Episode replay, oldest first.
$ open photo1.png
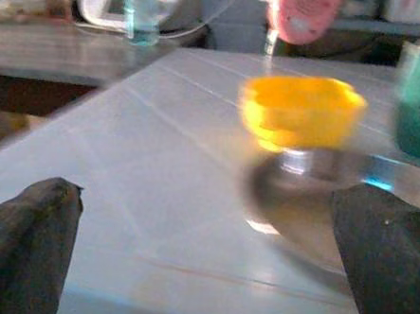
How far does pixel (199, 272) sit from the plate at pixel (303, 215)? 91 mm
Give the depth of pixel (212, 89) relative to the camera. 546 mm
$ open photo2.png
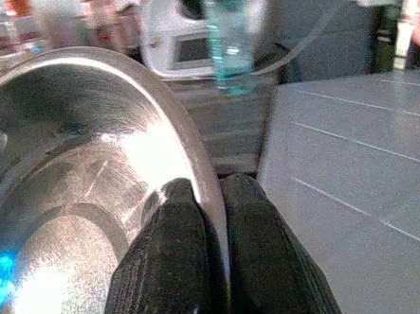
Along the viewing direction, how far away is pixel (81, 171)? 149 mm
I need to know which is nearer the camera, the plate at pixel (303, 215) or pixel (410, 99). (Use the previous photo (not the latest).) The plate at pixel (303, 215)
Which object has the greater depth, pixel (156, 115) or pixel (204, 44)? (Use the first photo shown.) Pixel (204, 44)
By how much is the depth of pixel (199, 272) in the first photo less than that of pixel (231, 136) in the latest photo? 296 mm
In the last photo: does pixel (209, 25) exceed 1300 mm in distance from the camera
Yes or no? No
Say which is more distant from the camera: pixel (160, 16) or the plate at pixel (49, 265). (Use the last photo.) Pixel (160, 16)
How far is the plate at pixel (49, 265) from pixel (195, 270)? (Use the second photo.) 104 mm
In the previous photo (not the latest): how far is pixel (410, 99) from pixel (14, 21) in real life 983 mm
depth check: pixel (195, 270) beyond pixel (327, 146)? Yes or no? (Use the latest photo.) No
